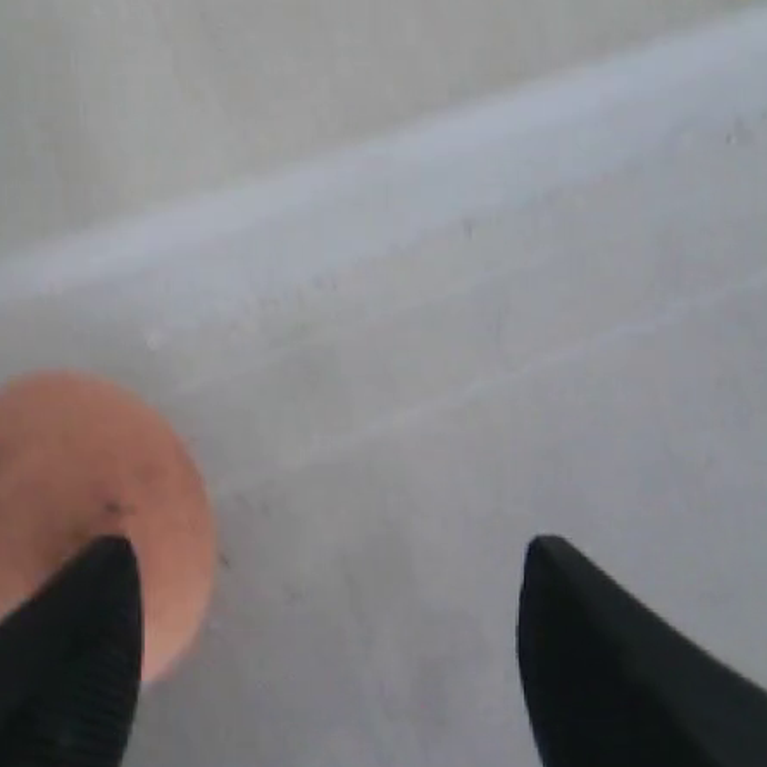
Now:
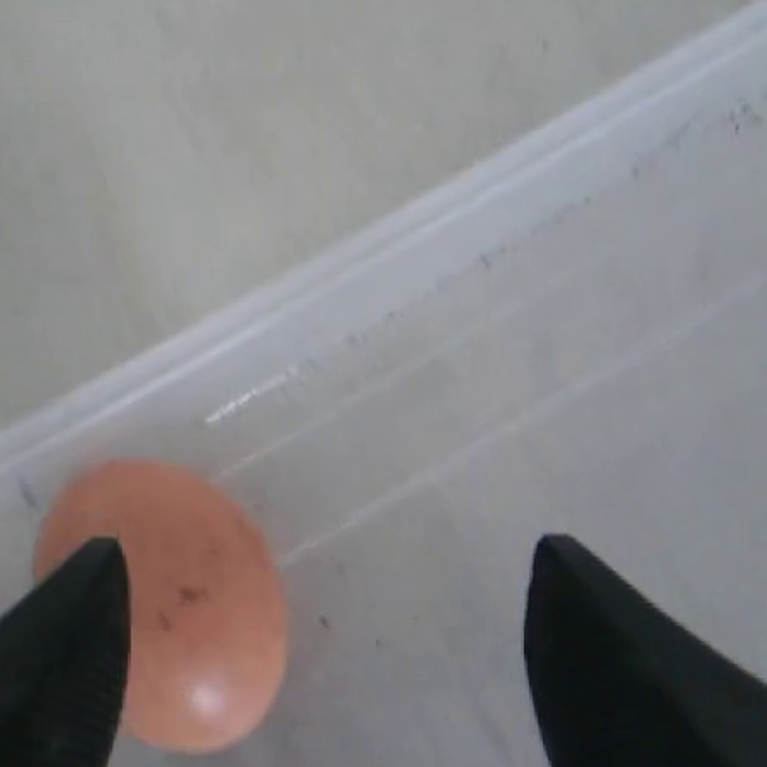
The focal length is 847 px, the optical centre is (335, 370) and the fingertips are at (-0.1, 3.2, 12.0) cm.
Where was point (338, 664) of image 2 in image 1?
[249, 612]
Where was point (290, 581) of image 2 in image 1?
[213, 520]
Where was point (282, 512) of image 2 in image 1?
[215, 447]
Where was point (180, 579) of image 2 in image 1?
[107, 493]
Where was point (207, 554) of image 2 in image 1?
[140, 473]
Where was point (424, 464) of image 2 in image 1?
[365, 421]
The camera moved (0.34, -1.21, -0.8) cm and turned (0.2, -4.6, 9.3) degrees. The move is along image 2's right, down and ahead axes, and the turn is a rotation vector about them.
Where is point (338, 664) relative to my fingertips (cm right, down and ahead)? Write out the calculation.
In image 1: (249, 612)
Lens distortion: small
Without the rotation = (249, 612) rotated by (-0.2, 4.6, -9.3) degrees = (357, 620)
Shift in y = 620 − 664 = -44 px
Pixels from centre = 620 − 370 = 250 px
Depth = (focal length × move down − pixels from centre × move ahead) / shift = (847 × (-1.21) − 250 × (-0.8)) / (-44) = (-1024.87 − (-200)) / (-44) = -824.87 / (-44) = 18.7 cm
Right of the camera = (x − centre x) × depth / focal length = (338 − 335) × 18.7 / 847 = 0.1 cm
Down from the camera = (y − centre y) × depth / focal length = (664 − 370) × 18.7 / 847 = 6.5 cm
From the fingertips = (right, down, depth) − fingertips = (0.1, 6.5, 18.7) − (-0.1, 3.2, 12.0) = (0.2, 3.3, 6.7) cm
Between the fingers? no
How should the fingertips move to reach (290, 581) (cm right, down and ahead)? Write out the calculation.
In image 1: (213, 520)
Lens distortion: small
Without the rotation = (213, 520) rotated by (-0.2, 4.6, -9.3) degrees = (307, 534)
Shift in y = 534 − 581 = -47 px
Pixels from centre = 534 − 370 = 164 px
Depth = (focal length × move down − pixels from centre × move ahead) / shift = (847 × (-1.21) − 164 × (-0.8)) / (-47) = (-1024.87 − (-131.2)) / (-47) = -893.67 / (-47) = 19.0 cm
Right of the camera = (x − centre x) × depth / focal length = (290 − 335) × 19.0 / 847 = -1.0 cm
Down from the camera = (y − centre y) × depth / focal length = (581 − 370) × 19.0 / 847 = 4.7 cm
From the fingertips = (right, down, depth) − fingertips = (-1.0, 4.7, 19.0) − (-0.1, 3.2, 12.0) = (-0.9, 1.5, 7.0) cm
Between the fingers? no
